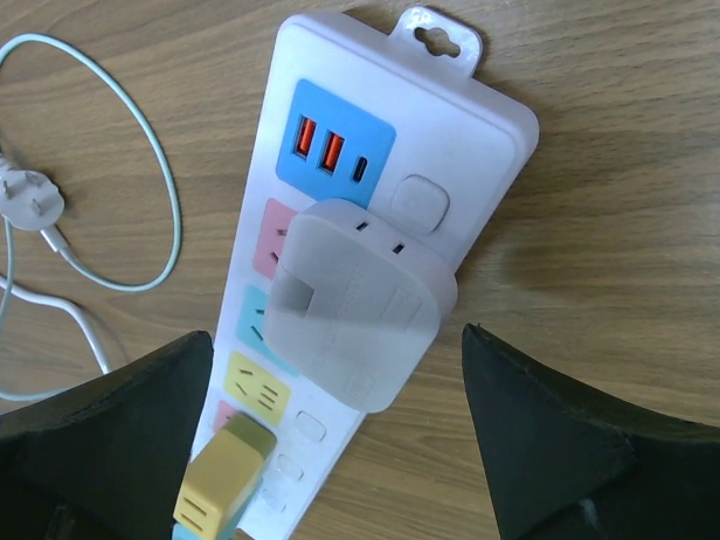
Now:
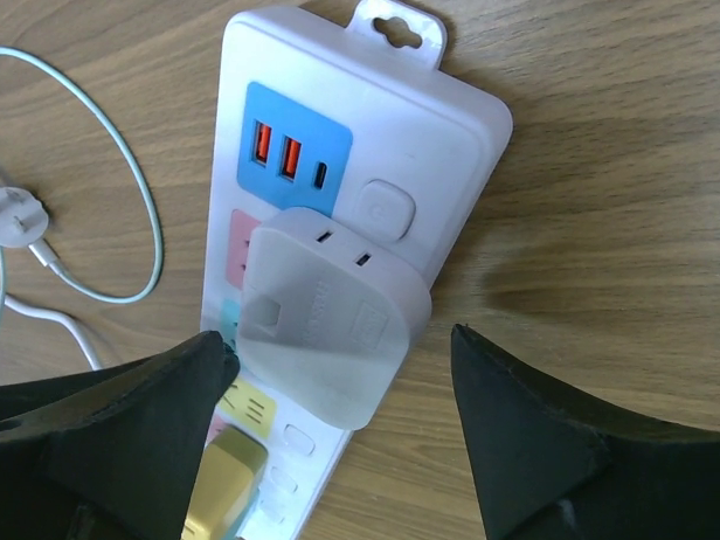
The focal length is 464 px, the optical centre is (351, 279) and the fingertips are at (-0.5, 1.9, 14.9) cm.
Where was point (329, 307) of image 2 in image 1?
[363, 292]
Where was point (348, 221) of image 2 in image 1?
[384, 213]
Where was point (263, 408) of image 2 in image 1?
[276, 395]
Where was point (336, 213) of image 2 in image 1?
[372, 205]
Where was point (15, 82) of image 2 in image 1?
[44, 68]
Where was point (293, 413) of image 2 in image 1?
[308, 399]
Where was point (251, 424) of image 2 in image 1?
[263, 411]
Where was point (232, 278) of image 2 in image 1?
[260, 266]
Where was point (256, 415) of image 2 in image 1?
[268, 402]
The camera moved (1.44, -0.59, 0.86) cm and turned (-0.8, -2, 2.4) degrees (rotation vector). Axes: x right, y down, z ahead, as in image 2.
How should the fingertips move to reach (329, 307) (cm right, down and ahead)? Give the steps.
In image 1: (363, 292)
Lens distortion: small
Without the rotation = (363, 292) rotated by (0.8, 2, -2.4) degrees = (380, 285)
Parallax in x = 380 - 329 = 51 px
Pixels from centre = 380 - 351 = 29 px
Depth = (focal length * move right - pixels from centre * move ahead) / parallax = (464 * 1.44 - 29 * 0.86) / 51 = (668.16 - 24.94) / 51 = 643.22 / 51 = 12.6 cm
Right of the camera = (x - centre x) * depth / focal length = (329 - 351) * 12.6 / 464 = -0.6 cm
Down from the camera = (y - centre y) * depth / focal length = (307 - 279) * 12.6 / 464 = 0.8 cm
Offset = (right, down, depth) - fingertips = (-0.6, 0.8, 12.6) - (-0.5, 1.9, 14.9) = (-0.1, -1.1, -2.3) cm
Would the fingertips close on that exact spot? no
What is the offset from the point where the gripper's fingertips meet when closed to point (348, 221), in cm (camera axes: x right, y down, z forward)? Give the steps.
In image 1: (384, 213)
Lens distortion: small
Without the rotation = (384, 213) rotated by (0.8, 2, -2.4) degrees = (397, 204)
Parallax in x = 397 - 348 = 49 px
Pixels from centre = 397 - 351 = 46 px
Depth = (focal length * move right - pixels from centre * move ahead) / parallax = (464 * 1.44 - 46 * 0.86) / 49 = (668.16 - 39.56) / 49 = 628.6 / 49 = 12.8 cm
Right of the camera = (x - centre x) * depth / focal length = (348 - 351) * 12.8 / 464 = -0.1 cm
Down from the camera = (y - centre y) * depth / focal length = (221 - 279) * 12.8 / 464 = -1.6 cm
Offset = (right, down, depth) - fingertips = (-0.1, -1.6, 12.8) - (-0.5, 1.9, 14.9) = (0.4, -3.5, -2.1) cm
Would the fingertips close on that exact spot? no
